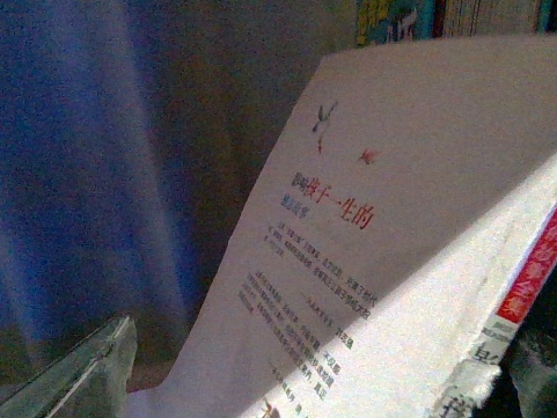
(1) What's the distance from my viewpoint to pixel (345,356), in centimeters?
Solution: 11.4cm
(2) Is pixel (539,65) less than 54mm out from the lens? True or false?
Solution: false
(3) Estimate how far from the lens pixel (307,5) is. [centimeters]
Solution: 40.4cm
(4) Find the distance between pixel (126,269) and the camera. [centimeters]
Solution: 43.7cm
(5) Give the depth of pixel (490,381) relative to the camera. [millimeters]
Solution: 84mm
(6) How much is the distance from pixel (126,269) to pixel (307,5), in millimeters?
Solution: 288mm
